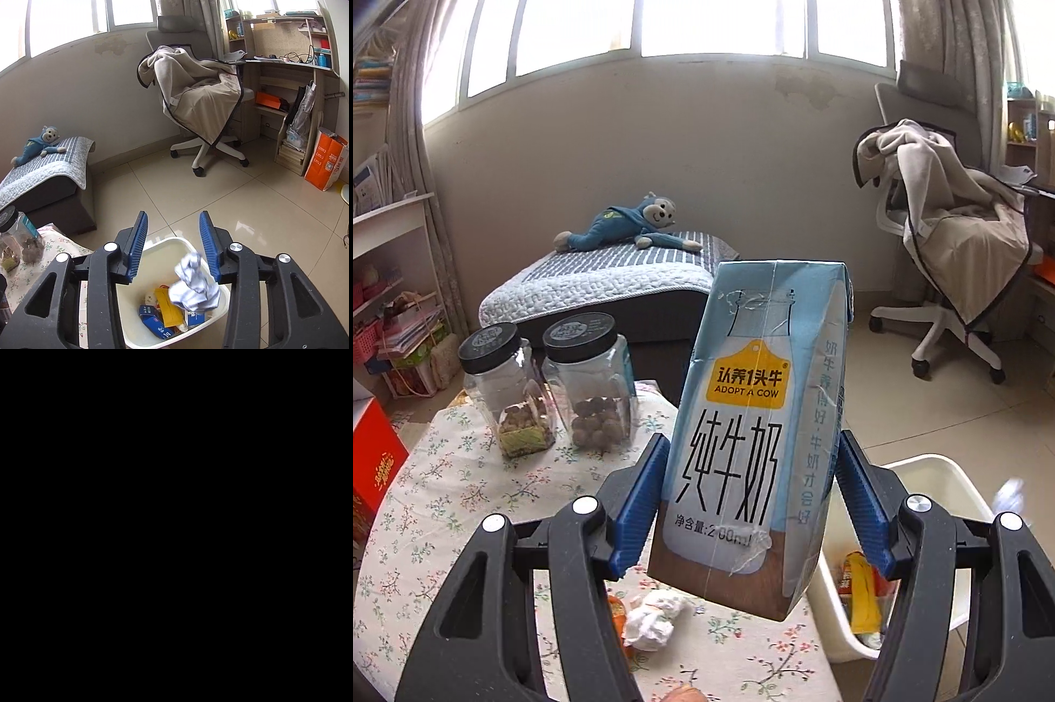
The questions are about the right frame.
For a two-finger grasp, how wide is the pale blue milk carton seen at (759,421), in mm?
51 mm
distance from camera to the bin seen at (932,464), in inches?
14.9 in
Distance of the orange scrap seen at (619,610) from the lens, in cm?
21.5 cm
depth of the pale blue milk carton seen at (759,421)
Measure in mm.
96 mm
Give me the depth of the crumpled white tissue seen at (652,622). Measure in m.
0.192 m
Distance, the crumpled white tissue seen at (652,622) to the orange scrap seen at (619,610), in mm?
49 mm
